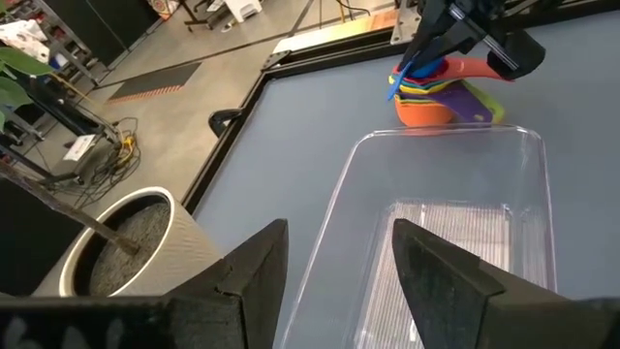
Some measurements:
[INFO] the spot at 202,67 z-depth: 344.1 cm
[INFO] depth of the spot at 568,220: 28.3 cm
[INFO] depth at the spot at 52,20: 442.4 cm
[INFO] the spot at 299,71 distance to camera: 65.3 cm
[INFO] viewer distance to the spot at 493,210: 31.4 cm
[INFO] sensor-to-spot at 68,210 distance: 26.3 cm
[INFO] depth at the spot at 456,215: 32.4 cm
